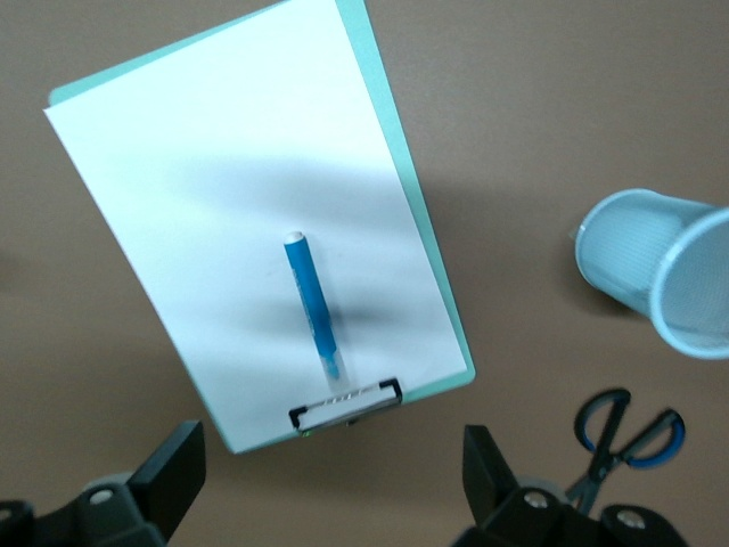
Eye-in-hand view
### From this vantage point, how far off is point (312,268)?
~0.329 metres.

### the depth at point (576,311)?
~0.354 metres.

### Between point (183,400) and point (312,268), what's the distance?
~0.163 metres.

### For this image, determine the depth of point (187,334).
~0.350 metres.

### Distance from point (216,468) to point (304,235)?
~0.228 metres.

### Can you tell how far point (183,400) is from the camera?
~0.368 metres.

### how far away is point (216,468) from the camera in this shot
~0.389 metres.

